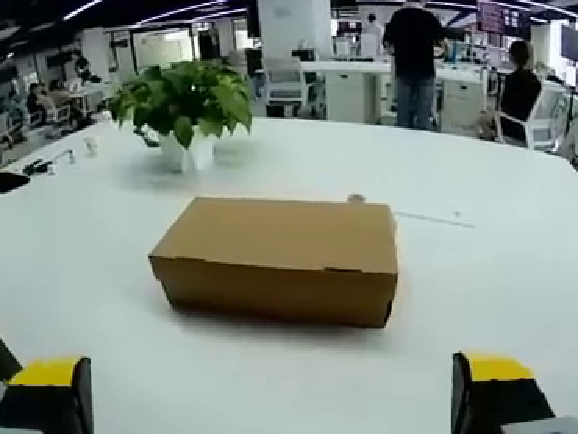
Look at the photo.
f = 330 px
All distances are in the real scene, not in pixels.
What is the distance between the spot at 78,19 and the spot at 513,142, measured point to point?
7.54 m
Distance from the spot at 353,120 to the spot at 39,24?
6.17 m
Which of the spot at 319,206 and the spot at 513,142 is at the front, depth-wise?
The spot at 319,206
